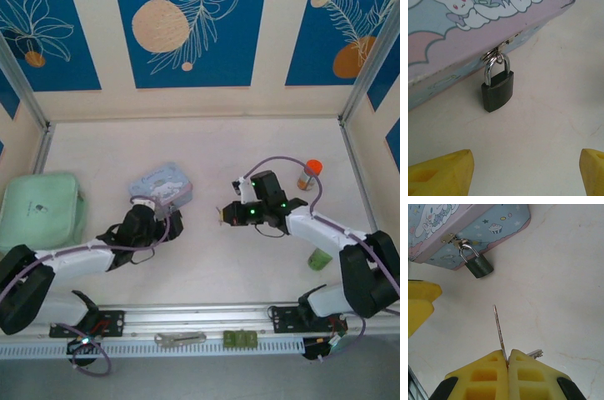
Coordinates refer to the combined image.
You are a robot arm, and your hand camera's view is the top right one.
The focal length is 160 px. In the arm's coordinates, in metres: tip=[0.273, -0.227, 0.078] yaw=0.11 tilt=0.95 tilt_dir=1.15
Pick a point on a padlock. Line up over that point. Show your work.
Padlock: pixel (498, 90)
Spot straight below the gripper: (488, 154)
Offset right in the picture ≈ -0.006 m (measured parallel to the ground, though from here the point appears right of the landing spot)
Offset up in the picture ≈ 0.050 m
Picture right, in the arm's axes = (cos(yaw), sin(yaw)) = (cos(0.11), sin(0.11)) = (0.994, 0.110)
Picture up, in the arm's axes = (-sin(yaw), cos(yaw)) = (-0.110, 0.994)
Move = offset right × picture right + offset up × picture up = -0.006 × (0.994, 0.110) + 0.050 × (-0.110, 0.994) = (-0.011, 0.049) m
Target = tip + move = (0.273, -0.227) + (-0.011, 0.049) = (0.262, -0.178) m
Distance to move = √((-0.011)² + 0.049²) = 0.050 m
Already lined up (within 0.02 m)? 0.050 ≥ 0.02, so no
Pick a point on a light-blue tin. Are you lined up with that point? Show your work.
Light-blue tin: pixel (433, 36)
Spot straight below the gripper: (488, 154)
Offset right in the picture ≈ -0.057 m
Offset up in the picture ≈ 0.048 m
Picture right, in the arm's axes = (cos(yaw), sin(yaw)) = (cos(0.11), sin(0.11)) = (0.994, 0.110)
Picture up, in the arm's axes = (-sin(yaw), cos(yaw)) = (-0.110, 0.994)
Move = offset right × picture right + offset up × picture up = -0.057 × (0.994, 0.110) + 0.048 × (-0.110, 0.994) = (-0.062, 0.041) m
Target = tip + move = (0.273, -0.227) + (-0.062, 0.041) = (0.211, -0.186) m
Distance to move = √((-0.062)² + 0.041²) = 0.074 m
Lined up (within 0.02 m)? 0.074 ≥ 0.02, so no
